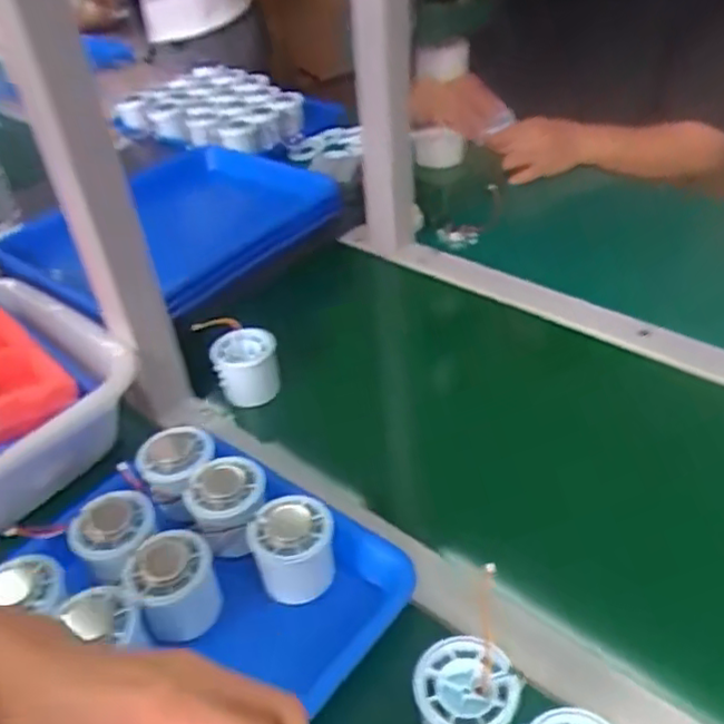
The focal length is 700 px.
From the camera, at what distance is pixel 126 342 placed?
0.59 m

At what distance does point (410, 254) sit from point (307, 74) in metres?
0.99

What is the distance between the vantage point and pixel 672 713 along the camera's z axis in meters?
0.41

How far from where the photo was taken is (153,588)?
0.44 metres

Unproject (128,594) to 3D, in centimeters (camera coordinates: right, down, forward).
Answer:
(-14.8, 14.7, 44.5)

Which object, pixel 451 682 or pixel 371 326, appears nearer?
pixel 451 682

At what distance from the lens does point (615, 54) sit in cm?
101.6

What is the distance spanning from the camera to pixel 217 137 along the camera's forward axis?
3.261 ft

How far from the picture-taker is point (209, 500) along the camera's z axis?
499 mm

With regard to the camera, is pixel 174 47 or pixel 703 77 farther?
pixel 174 47

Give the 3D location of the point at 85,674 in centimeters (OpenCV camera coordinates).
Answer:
(-10.4, 11.7, 26.5)

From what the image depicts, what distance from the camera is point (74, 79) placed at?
0.48 meters

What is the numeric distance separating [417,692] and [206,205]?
71.7cm

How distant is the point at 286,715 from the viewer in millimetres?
273

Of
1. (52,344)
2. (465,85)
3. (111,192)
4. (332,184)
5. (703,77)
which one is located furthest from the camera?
(703,77)

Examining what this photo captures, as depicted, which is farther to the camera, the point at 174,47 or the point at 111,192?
the point at 174,47

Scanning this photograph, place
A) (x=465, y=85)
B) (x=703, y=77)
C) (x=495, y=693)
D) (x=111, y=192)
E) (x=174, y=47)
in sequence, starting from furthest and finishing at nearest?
(x=174, y=47) > (x=703, y=77) > (x=465, y=85) > (x=111, y=192) > (x=495, y=693)

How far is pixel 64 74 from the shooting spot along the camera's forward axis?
1.548ft

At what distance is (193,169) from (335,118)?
10.09 inches

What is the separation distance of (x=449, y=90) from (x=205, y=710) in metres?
0.83

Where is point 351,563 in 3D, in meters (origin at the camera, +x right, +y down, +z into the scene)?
(-0.007, 0.138, 0.484)

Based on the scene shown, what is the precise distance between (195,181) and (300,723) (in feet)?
2.52

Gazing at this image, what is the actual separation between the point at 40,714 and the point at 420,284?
2.023 feet
